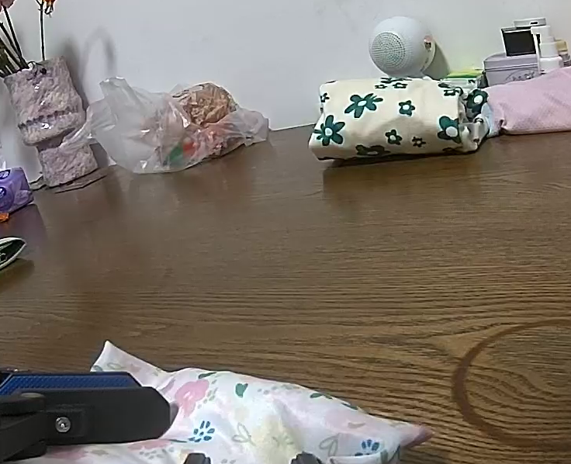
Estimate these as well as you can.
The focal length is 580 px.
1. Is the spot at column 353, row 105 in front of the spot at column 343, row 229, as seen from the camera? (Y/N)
N
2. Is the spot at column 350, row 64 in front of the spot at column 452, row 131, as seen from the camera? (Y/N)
N
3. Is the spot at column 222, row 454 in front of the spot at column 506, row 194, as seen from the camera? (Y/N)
Y
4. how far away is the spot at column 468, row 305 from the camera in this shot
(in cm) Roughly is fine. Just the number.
26
